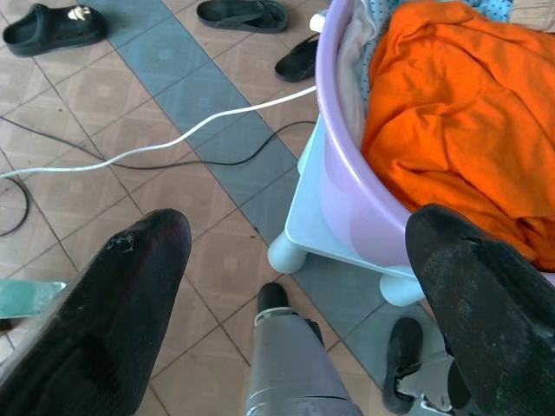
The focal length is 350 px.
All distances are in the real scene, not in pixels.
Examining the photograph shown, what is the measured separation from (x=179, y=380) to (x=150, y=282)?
2.634ft

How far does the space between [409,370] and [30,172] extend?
3.245ft

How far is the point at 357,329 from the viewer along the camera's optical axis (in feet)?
2.607

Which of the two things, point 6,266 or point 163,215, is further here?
point 6,266

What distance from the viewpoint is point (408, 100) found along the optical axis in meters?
0.278

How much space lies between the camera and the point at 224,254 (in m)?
0.839

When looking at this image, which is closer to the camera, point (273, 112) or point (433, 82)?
point (433, 82)

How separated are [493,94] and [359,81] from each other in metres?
0.106

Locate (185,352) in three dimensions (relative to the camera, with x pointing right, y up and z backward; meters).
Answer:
(-0.208, -0.320, -0.780)

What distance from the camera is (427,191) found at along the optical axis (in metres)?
0.255

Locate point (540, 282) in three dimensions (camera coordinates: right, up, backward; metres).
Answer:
(0.047, -0.013, -0.062)

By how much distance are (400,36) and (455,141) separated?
0.106 meters

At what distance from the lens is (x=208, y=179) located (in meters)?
0.880

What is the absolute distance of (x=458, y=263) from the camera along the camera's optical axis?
7.5 centimetres

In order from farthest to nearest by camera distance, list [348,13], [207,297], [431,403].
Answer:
[207,297], [431,403], [348,13]

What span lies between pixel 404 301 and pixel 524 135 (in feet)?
1.851

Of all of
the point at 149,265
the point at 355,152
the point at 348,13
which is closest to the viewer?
the point at 149,265

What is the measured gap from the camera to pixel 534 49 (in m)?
0.282

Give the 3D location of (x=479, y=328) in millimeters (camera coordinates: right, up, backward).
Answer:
(41, -24, -70)

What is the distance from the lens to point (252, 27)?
37.73 inches

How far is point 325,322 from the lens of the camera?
2.621 ft

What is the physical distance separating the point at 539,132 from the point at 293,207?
1.161 feet

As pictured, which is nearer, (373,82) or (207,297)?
(373,82)
